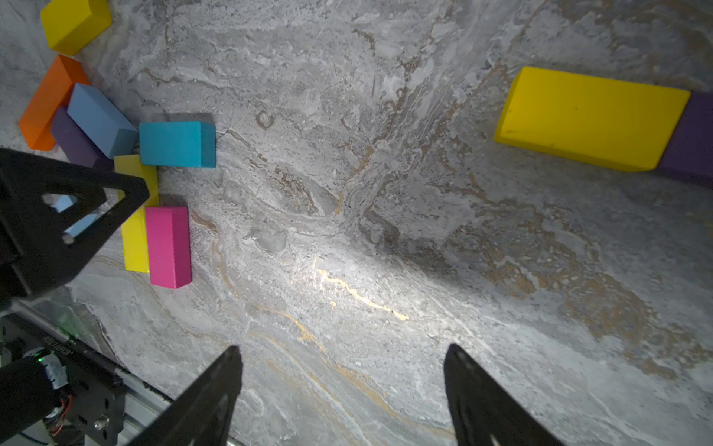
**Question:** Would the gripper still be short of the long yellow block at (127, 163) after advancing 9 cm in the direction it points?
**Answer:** yes

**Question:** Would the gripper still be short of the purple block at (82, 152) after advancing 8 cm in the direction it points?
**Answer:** yes

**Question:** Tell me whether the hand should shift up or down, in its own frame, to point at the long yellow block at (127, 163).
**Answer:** up

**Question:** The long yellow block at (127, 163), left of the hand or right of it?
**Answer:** left

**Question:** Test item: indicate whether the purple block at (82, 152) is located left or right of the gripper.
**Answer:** left

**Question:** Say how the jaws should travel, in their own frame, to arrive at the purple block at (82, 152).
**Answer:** left: 22.6 cm, then up: 3.9 cm, then forward: 14.9 cm

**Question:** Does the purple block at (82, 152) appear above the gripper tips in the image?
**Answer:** yes

